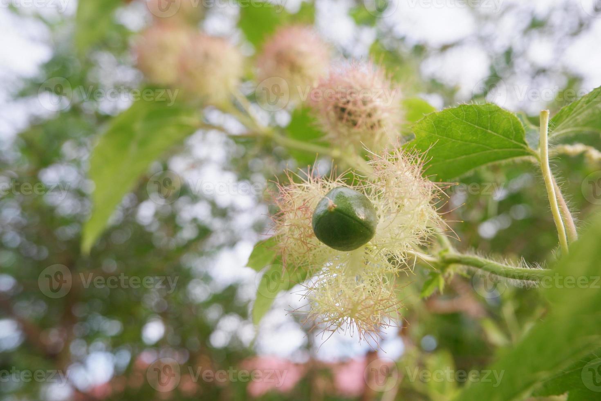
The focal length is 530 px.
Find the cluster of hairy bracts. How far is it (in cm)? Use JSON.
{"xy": [371, 262], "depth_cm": 11.5}
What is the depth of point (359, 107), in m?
0.139
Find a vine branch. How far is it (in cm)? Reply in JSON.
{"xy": [550, 180], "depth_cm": 10.7}
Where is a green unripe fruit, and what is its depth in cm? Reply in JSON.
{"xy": [344, 219], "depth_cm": 10.2}
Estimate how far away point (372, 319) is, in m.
0.111
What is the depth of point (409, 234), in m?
0.113
